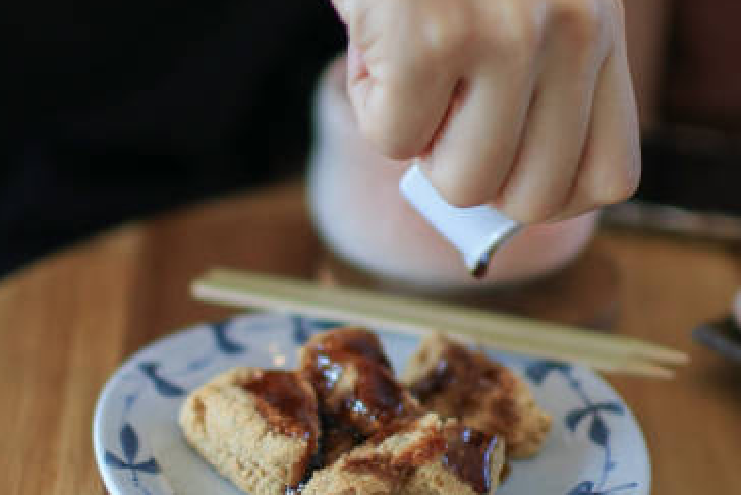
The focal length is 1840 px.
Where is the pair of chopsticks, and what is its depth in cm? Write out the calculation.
Location: (440, 320)
Edge pixels: (196, 280), (685, 361)
Size in pixels = √((685 - 196)² + (361 - 280)²) = 496 px
True size ≈ 17.6 cm
Depth = focal length · true size / size in pixels = 1840 · 17.6 / 496 = 65.3 cm
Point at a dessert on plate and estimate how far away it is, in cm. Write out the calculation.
Location: (367, 430)
Edge pixels: (188, 438), (546, 426)
Size in pixels = √((546 - 188)² + (438 - 426)²) = 358 px
True size ≈ 10.8 cm
Depth = focal length · true size / size in pixels = 1840 · 10.8 / 358 = 55.5 cm
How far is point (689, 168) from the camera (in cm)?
80.7
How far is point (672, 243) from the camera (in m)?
0.77
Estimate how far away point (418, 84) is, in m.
0.50
